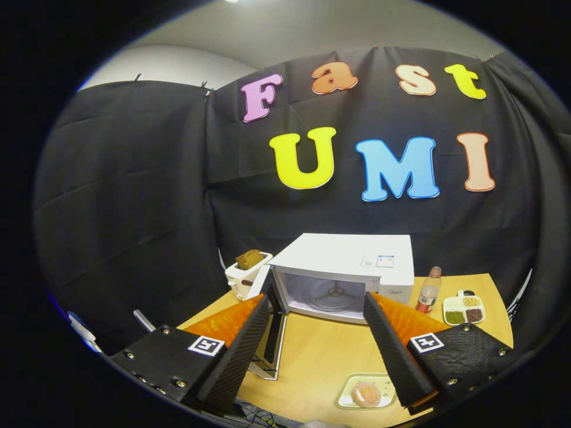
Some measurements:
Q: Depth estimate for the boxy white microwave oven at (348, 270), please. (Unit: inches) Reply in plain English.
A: The distance from the camera to the boxy white microwave oven at (348, 270) is 16.9 in.
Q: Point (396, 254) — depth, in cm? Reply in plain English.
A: The range from the camera to point (396, 254) is 45.3 cm.
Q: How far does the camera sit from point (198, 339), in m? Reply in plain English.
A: Point (198, 339) has a depth from the camera of 0.069 m.
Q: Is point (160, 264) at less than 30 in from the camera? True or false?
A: false
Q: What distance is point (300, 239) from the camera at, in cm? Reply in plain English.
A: From where the picture was taken, point (300, 239) is about 71.2 cm away.
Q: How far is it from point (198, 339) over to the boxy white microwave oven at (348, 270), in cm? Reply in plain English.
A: Going straight from point (198, 339) to the boxy white microwave oven at (348, 270) covers 42.2 cm.
